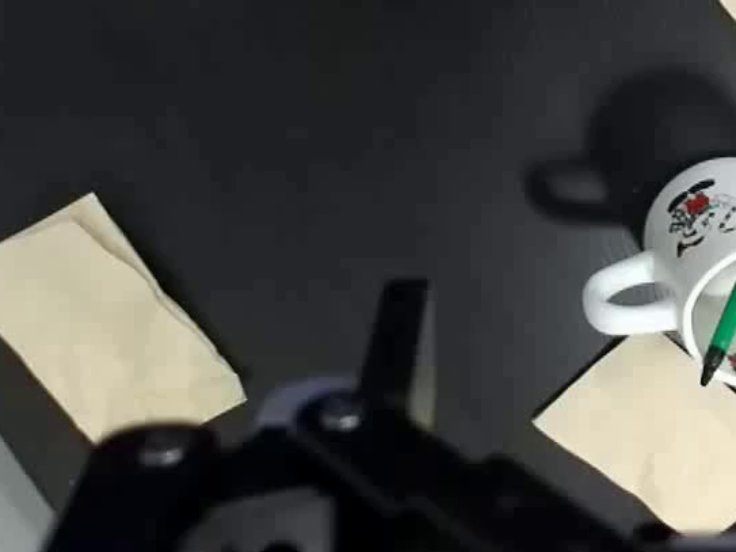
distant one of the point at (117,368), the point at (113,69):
the point at (117,368)
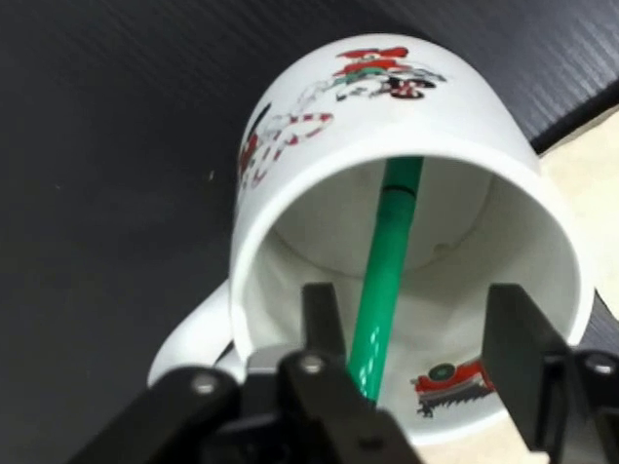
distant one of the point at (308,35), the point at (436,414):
the point at (308,35)
